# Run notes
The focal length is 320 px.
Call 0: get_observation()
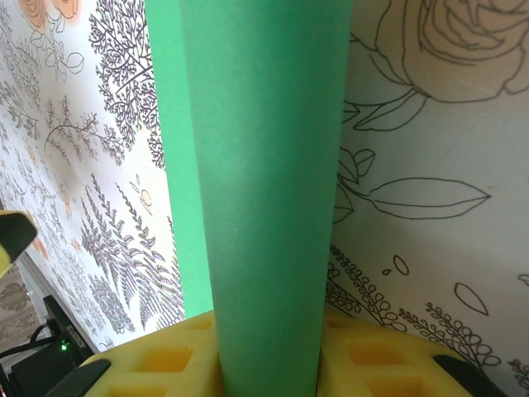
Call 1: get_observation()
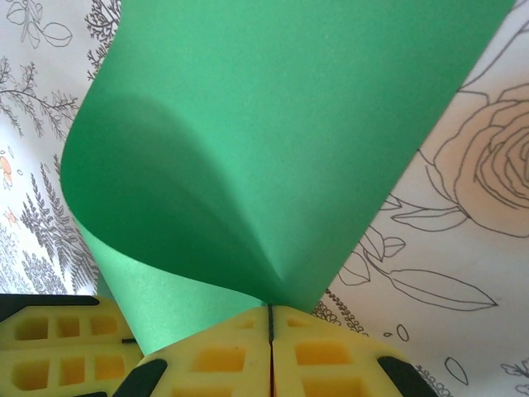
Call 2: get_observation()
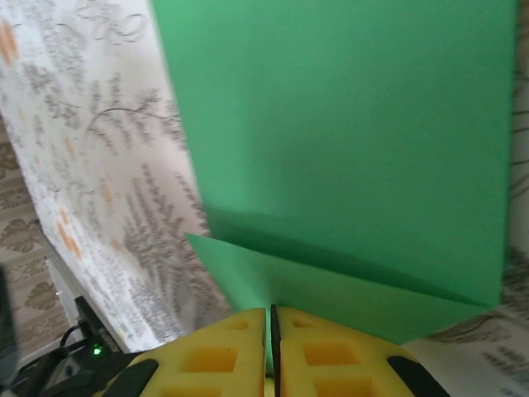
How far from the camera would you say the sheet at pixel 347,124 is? around 6.9 centimeters
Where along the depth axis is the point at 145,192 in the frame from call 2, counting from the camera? around 15.9 centimeters
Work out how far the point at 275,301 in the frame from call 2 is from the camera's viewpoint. around 10.0 centimeters
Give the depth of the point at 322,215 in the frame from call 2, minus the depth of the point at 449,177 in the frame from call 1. 2.1 centimeters
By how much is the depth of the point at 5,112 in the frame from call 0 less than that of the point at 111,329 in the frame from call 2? 9.2 centimeters
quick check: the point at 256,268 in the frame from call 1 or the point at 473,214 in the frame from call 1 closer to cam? the point at 473,214 in the frame from call 1
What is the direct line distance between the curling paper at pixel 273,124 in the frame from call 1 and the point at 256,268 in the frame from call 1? around 4.0 centimeters
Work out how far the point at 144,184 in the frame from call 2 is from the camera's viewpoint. around 15.7 centimeters
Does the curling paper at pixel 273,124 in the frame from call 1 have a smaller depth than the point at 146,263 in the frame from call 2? yes
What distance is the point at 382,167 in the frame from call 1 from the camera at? around 6.7 centimeters
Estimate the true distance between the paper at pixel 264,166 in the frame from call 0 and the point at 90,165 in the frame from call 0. around 15.8 centimeters
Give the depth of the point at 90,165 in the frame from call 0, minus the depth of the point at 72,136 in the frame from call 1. 6.0 centimeters
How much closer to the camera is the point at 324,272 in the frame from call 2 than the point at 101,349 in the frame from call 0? 23.9 centimeters
